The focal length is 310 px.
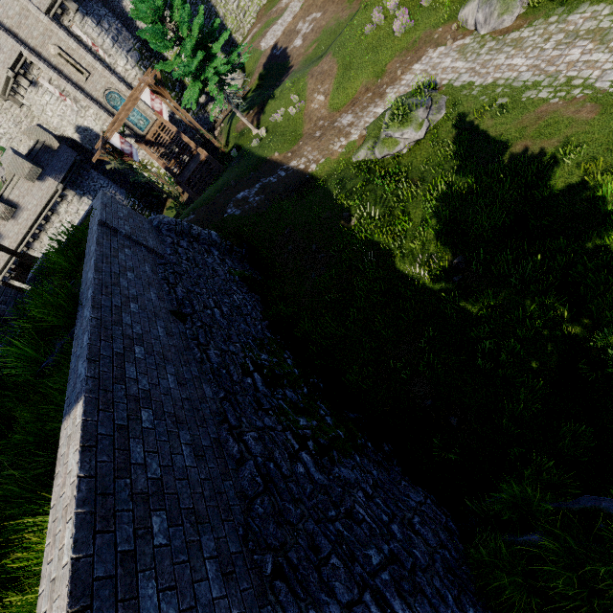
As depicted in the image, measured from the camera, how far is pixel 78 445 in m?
3.42

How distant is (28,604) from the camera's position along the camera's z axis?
10.2ft

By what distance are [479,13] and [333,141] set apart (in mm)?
8109

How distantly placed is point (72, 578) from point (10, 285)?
2052 cm

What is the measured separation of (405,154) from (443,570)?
14.3 metres

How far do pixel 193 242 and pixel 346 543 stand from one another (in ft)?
38.2

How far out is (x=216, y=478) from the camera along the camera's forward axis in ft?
14.3

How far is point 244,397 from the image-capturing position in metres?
6.44

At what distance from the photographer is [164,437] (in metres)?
4.30

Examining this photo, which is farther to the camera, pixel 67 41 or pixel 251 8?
pixel 251 8

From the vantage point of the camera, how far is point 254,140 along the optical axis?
2192 centimetres

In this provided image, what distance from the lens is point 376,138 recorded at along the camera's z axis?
14680 millimetres

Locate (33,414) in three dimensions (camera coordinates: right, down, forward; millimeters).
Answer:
(-4559, 1796, 5109)

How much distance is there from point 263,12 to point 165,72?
16862mm

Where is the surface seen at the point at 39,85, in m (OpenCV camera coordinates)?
(-22.11, -18.30, 25.41)

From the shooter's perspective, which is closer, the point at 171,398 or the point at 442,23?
the point at 171,398

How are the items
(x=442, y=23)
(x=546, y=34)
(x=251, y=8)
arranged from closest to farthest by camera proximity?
(x=546, y=34)
(x=442, y=23)
(x=251, y=8)

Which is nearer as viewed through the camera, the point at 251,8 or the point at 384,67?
the point at 384,67

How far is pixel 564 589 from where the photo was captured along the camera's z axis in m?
4.53

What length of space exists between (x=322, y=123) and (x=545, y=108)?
1217cm

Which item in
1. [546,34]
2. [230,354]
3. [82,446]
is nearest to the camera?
[82,446]

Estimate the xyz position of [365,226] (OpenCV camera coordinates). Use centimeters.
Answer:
(217, -295, 1130)

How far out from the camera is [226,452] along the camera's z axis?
16.1 ft
